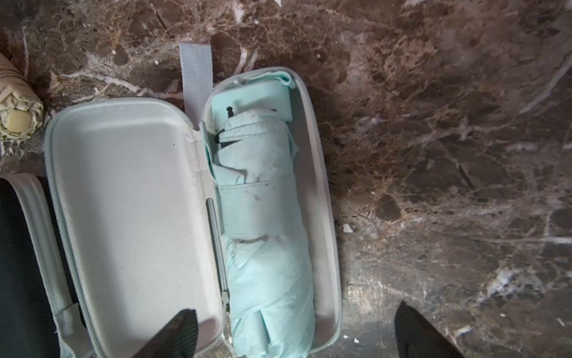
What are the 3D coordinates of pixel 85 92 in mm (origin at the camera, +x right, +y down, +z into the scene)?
(-188, -75, 231)

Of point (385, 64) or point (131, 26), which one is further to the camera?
point (131, 26)

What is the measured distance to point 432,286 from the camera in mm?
160

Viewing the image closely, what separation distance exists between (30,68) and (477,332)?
1.443 feet

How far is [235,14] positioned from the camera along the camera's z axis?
0.183 m

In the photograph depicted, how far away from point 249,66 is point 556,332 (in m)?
0.261

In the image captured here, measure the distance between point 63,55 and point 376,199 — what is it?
0.307 m

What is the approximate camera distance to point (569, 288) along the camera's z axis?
0.139 m

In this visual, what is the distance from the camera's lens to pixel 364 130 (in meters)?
0.163

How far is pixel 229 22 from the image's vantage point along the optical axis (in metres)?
0.185

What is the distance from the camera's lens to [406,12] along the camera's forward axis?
151 mm

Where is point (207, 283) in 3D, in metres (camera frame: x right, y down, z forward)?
(-0.060, 0.074, 0.184)

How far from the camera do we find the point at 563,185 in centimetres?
13.6

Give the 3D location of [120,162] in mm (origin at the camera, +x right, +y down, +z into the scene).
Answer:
(-108, -10, 160)

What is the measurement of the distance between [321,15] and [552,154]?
163 mm

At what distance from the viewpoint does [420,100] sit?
15.2 cm

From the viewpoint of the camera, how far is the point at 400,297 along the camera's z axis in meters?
0.166

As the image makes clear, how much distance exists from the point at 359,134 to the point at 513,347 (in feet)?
0.535

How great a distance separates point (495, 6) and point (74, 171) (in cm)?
26.6
